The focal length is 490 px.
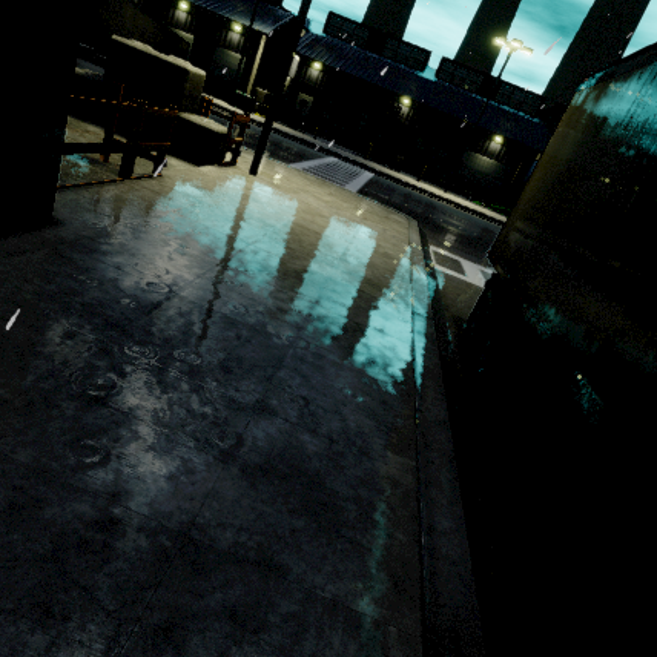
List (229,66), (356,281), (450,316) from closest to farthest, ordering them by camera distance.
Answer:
(356,281), (450,316), (229,66)

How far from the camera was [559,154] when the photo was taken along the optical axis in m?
6.69

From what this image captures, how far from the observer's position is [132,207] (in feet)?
21.4

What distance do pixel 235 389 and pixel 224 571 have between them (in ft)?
5.07

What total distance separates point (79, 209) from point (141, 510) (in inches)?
178

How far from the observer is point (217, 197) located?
884 centimetres

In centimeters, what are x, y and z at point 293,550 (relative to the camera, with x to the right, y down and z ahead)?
(-18, 116, 258)

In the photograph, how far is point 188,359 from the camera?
3780 millimetres

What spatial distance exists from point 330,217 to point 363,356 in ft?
22.1

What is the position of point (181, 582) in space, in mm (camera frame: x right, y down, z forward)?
(-658, 1134, 2182)

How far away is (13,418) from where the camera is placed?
8.60 feet

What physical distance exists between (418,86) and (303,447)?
155 feet

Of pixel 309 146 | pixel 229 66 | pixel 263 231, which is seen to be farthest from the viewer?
pixel 229 66

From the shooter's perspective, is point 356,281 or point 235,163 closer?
point 356,281

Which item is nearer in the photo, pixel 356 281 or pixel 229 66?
pixel 356 281

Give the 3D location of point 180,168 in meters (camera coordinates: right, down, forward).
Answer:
(-3.25, -3.51, 10.59)

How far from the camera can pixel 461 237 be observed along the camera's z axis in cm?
1878

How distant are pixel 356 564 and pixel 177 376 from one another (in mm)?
1779

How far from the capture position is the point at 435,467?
373cm

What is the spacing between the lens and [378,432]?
391 centimetres

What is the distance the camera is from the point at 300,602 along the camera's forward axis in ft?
7.64

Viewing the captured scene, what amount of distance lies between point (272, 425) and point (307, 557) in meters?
1.06

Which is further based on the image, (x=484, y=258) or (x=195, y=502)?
(x=484, y=258)
